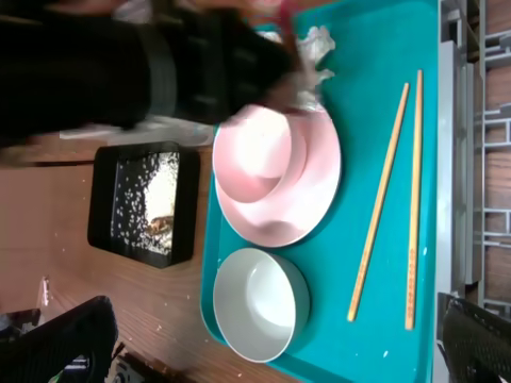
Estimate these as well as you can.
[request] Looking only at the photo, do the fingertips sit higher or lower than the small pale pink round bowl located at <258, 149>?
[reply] lower
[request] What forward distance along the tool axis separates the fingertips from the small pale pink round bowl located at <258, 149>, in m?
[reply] 0.339 metres
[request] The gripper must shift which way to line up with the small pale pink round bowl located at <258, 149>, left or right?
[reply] left
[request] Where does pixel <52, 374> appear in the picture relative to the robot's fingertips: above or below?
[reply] below
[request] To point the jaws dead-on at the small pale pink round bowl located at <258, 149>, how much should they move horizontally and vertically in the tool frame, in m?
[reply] left 0.027 metres and down 0.061 metres
